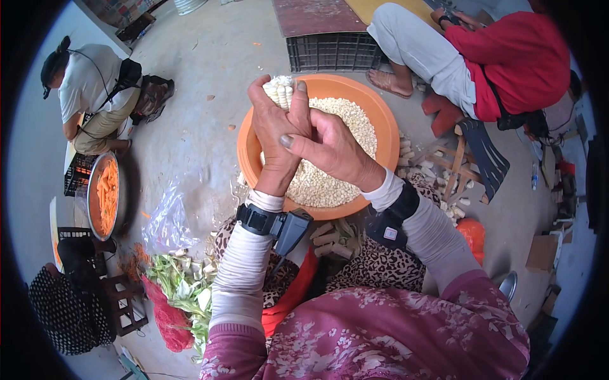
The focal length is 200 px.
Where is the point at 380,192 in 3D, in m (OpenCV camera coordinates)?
(0.095, 0.009, 0.238)

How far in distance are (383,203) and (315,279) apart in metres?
0.329

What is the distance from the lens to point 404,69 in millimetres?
618

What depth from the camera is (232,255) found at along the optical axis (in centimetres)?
24.8

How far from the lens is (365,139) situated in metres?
0.665

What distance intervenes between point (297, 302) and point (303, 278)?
0.065 meters

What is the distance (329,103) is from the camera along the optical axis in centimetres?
70.0

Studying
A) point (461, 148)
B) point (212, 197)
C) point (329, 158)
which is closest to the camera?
point (329, 158)

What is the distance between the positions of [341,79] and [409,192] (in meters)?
0.523

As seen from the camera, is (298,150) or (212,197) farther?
(212,197)

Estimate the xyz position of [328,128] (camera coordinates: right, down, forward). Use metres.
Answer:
(0.026, -0.067, 0.221)

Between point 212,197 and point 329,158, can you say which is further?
point 212,197

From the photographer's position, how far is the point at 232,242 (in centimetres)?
25.1

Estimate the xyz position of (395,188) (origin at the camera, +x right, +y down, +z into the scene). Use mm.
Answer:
(117, 5, 235)

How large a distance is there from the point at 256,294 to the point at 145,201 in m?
0.967

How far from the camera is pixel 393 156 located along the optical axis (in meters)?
0.566

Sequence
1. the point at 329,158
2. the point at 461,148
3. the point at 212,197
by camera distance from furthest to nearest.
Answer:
the point at 212,197, the point at 461,148, the point at 329,158

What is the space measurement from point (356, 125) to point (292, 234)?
547mm

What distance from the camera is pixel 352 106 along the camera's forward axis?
66.8 cm

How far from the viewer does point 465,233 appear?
619 mm

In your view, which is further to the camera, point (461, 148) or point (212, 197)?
point (212, 197)

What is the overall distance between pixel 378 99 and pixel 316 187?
0.368 metres

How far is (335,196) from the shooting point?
2.034 ft
